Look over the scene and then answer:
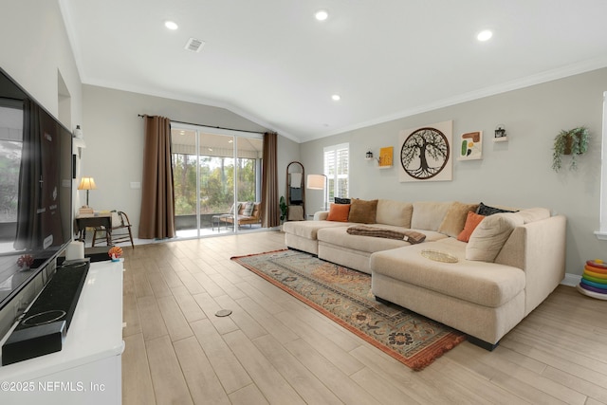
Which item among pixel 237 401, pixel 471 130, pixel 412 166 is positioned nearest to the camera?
pixel 237 401

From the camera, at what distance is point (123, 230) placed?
16.6ft

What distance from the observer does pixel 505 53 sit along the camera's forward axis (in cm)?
291

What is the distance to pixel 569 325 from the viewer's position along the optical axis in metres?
2.12

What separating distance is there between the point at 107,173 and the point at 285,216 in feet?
12.6

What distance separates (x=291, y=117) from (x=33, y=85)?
4.55 meters

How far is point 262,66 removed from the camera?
13.1ft

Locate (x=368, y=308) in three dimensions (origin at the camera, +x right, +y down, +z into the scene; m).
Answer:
(0.57, 0.93, 2.39)

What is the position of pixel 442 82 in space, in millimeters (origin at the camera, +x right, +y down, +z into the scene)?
(1859, -1612, 3637)

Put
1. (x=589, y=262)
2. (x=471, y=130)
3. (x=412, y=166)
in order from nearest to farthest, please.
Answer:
(x=589, y=262), (x=471, y=130), (x=412, y=166)

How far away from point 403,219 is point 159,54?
14.2ft

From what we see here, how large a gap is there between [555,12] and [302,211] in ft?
17.7

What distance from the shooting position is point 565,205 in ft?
9.93

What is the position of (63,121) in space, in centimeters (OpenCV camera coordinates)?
(-304, -102, 344)

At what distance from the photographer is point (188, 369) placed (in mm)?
1613

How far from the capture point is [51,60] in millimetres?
2297

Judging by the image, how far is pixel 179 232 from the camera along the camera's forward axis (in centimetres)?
576

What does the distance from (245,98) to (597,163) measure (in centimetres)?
520

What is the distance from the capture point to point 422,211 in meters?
4.00

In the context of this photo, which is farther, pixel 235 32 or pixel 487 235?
pixel 235 32

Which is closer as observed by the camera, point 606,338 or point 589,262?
point 606,338

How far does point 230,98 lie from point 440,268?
16.5 ft

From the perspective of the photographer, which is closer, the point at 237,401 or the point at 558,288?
the point at 237,401
